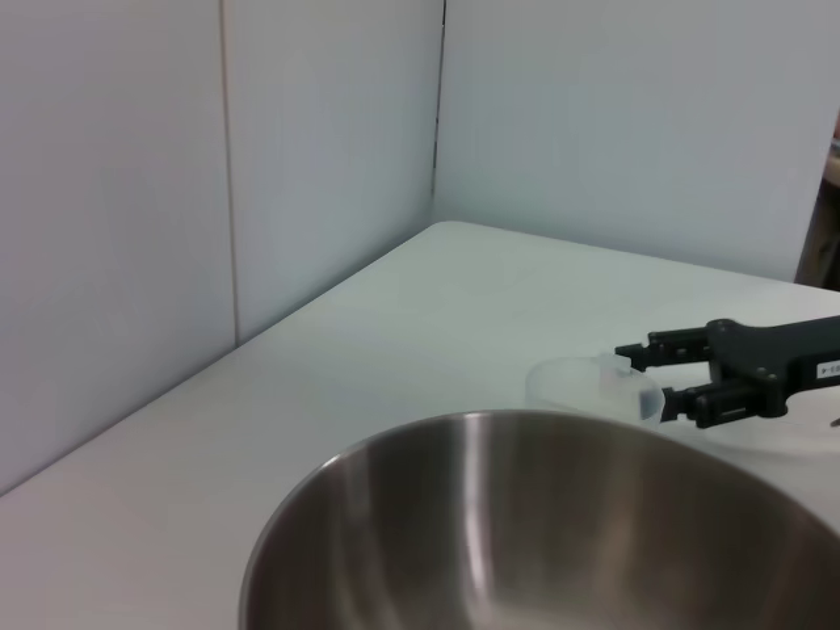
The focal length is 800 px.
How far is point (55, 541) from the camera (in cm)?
41.0
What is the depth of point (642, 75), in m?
0.788
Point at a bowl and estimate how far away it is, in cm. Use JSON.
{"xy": [525, 526], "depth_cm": 37.1}
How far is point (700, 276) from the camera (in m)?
0.778
